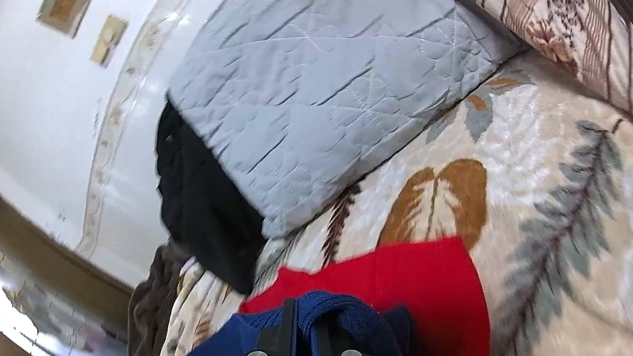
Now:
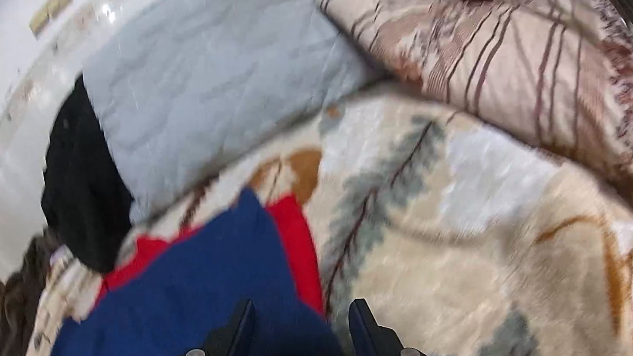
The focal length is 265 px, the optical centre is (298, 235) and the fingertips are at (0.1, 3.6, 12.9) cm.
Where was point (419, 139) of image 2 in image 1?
[593, 162]
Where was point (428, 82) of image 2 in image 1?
[583, 70]
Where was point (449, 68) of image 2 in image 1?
[604, 54]
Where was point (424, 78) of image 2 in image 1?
[578, 64]
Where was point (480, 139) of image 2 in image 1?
out of view
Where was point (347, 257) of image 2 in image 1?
[522, 329]
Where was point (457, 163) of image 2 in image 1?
out of view
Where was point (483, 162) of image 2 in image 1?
out of view
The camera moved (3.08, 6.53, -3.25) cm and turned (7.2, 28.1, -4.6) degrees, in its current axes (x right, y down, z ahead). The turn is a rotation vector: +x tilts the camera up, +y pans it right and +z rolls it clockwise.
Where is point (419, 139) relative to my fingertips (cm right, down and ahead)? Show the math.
Match in image 1: (593, 162)
Lens distortion: large, but it mostly cancels out here
Corrected for the turn = (593, 162) rotated by (-7.2, -28.1, 4.6) degrees = (394, 225)
Parallax in y = 225 - 139 = 86 px
Pixels from centre = 225 - 235 = -10 px
Depth = (focal length × move down - pixels from centre × move ahead) / parallax = (265 × 6.53 - (-10) × (-3.25)) / 86 = (1730.45 - 32.5) / 86 = 1697.95 / 86 = 19.7 cm
Right of the camera ≈ 10.2 cm
Down from the camera ≈ -8.1 cm
Offset = (right, down, depth) - fingertips = (10.2, -8.1, 19.7) - (0.1, 3.6, 12.9) = (10.1, -11.7, 6.8) cm
Is that point where the fingertips would close? no
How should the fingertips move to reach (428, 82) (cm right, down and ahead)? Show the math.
Match in image 1: (583, 70)
Lens distortion: too large to triangulate
Estimated depth ≈ 22.4 cm
Right of the camera ≈ 14.0 cm
Down from the camera ≈ -16.4 cm
Offset = (right, down, depth) - fingertips = (14.0, -16.4, 22.4) - (0.1, 3.6, 12.9) = (13.9, -20.0, 9.5) cm
Is that point where the fingertips would close? no
